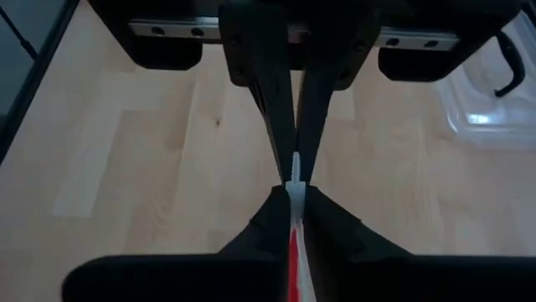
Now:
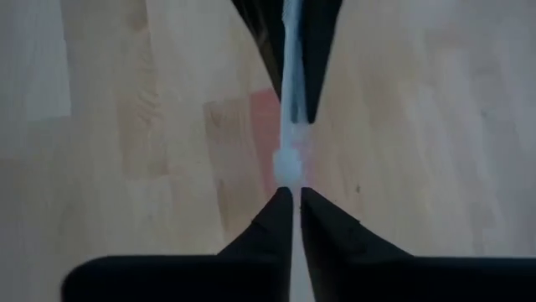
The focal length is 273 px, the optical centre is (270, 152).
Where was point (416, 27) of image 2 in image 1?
[433, 192]
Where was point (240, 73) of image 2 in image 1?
[252, 207]
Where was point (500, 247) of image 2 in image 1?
out of view
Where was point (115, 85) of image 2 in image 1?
[137, 197]
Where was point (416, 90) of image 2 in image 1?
hidden
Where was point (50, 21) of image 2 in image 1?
[105, 132]
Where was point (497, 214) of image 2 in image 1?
out of view
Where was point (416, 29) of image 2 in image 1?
[433, 194]
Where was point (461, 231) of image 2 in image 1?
out of view
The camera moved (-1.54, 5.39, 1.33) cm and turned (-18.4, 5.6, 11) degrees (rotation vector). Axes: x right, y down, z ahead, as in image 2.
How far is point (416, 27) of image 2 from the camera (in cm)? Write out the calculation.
Match in image 1: (433, 192)
Lens distortion: small
Without the rotation = (433, 192) rotated by (18.4, -5.6, -11) degrees = (398, 76)
Parallax in y = 76 - 27 = 49 px
Pixels from centre = 76 - 152 = -76 px
Depth = (focal length * move down - pixels from centre * move ahead) / parallax = (273 * 5.39 - (-76) * 1.33) / 49 = (1471.47 - (-101.08)) / 49 = 1572.55 / 49 = 32.1 cm
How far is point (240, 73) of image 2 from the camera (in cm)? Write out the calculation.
Match in image 1: (252, 207)
Lens distortion: small
Without the rotation = (252, 207) rotated by (18.4, -5.6, -11) degrees = (228, 124)
Parallax in y = 124 - 73 = 51 px
Pixels from centre = 124 - 152 = -28 px
Depth = (focal length * move down - pixels from centre * move ahead) / parallax = (273 * 5.39 - (-28) * 1.33) / 51 = (1471.47 - (-37.24)) / 51 = 1508.71 / 51 = 29.6 cm
